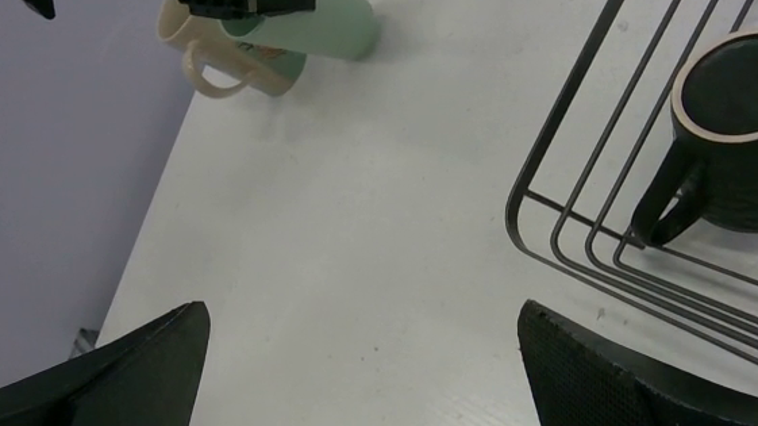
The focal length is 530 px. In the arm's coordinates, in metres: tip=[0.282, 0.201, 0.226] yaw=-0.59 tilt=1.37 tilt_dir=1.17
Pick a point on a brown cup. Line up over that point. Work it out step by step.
Brown cup: pixel (733, 69)
Going straight down, the gripper lands at: (613, 388)
Gap right in the image ≈ 0.098 m
Gap up in the image ≈ 0.102 m
Image right, in the arm's axes = (cos(yaw), sin(yaw)) = (cos(-0.59), sin(-0.59)) = (0.831, -0.556)
Image up, in the arm's axes = (-sin(yaw), cos(yaw)) = (0.556, 0.831)
Move = gap right × image right + gap up × image up = 0.098 × (0.831, -0.556) + 0.102 × (0.556, 0.831) = (0.138, 0.030) m
Goal = tip + move = (0.282, 0.201) + (0.138, 0.030) = (0.420, 0.231) m
Distance to move = √(0.138² + 0.030²) = 0.141 m
Lined up already (within 0.02 m)? 0.141 ≥ 0.02, so no
